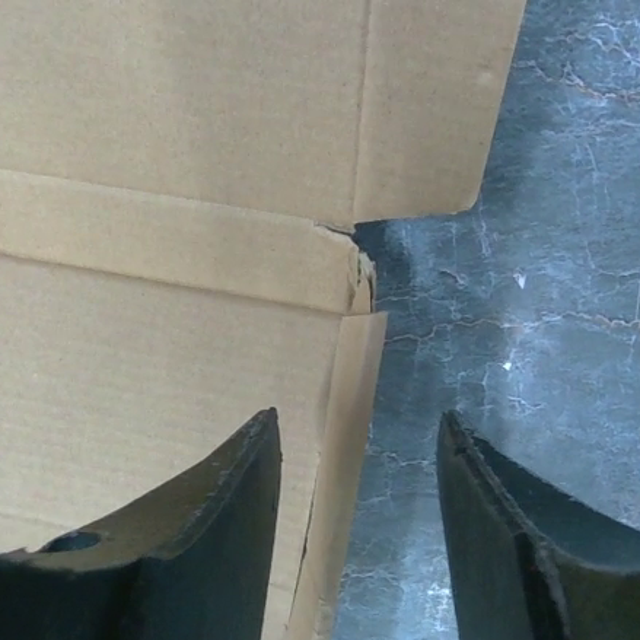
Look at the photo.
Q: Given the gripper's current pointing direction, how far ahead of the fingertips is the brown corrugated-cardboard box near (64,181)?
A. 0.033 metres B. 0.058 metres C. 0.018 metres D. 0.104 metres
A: B
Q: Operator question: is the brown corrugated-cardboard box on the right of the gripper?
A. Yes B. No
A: B
